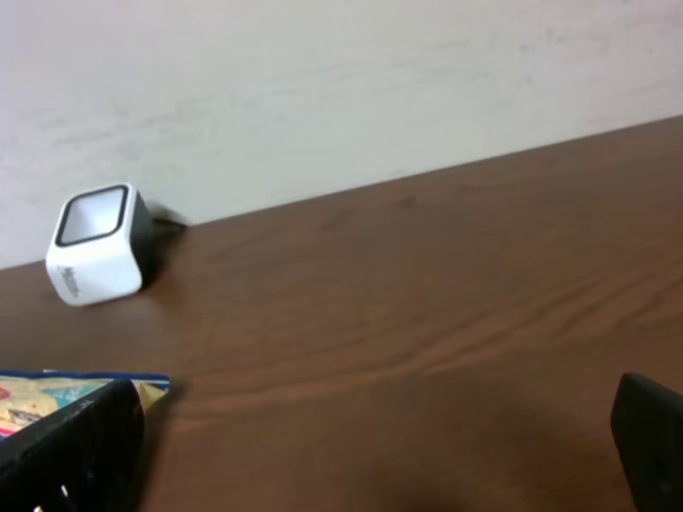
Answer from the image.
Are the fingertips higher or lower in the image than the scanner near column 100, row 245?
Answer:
lower
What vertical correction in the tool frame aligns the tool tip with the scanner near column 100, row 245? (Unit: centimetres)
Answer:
10.6 down
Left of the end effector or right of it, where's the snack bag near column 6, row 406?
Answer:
left
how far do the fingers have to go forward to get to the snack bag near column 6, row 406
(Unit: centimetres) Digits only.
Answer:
12.8
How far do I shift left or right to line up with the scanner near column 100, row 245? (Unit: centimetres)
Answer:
26.6 to the left
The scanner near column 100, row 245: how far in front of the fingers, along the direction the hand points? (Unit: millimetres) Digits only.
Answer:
335
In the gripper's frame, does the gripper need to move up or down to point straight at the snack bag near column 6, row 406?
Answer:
down
